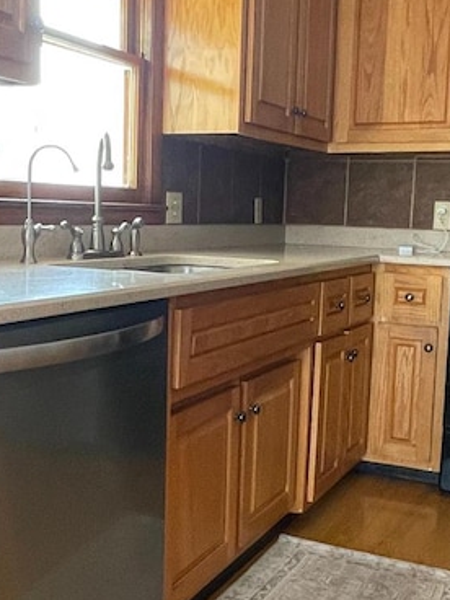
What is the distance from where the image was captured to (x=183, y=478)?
1867 millimetres

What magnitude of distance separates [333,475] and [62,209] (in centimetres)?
135

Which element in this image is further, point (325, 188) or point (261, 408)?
point (325, 188)

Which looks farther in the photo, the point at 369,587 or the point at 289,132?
the point at 289,132

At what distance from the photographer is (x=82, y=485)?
4.66 feet

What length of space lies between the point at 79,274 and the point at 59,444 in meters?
0.50

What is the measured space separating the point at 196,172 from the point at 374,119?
0.83m

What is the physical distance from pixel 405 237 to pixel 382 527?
53.9 inches

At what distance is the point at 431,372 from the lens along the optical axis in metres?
3.08

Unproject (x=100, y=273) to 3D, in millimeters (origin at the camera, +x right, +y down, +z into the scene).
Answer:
(-278, -59, 1779)

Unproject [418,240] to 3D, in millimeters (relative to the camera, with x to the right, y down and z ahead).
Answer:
(844, -259, 3523)

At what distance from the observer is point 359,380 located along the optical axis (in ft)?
10.1

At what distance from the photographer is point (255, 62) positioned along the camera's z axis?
8.97ft

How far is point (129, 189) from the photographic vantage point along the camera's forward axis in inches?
107

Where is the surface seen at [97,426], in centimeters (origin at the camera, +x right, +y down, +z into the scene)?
(-23, 23, 146)

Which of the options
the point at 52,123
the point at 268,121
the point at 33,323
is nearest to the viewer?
the point at 33,323

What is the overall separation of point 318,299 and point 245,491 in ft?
2.30

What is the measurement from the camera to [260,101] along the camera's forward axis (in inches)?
110

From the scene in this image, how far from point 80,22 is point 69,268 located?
0.96 metres

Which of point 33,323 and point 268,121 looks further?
point 268,121

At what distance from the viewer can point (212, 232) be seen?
3.16 meters

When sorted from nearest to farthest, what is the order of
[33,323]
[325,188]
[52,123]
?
[33,323] < [52,123] < [325,188]

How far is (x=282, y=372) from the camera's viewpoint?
7.87 feet
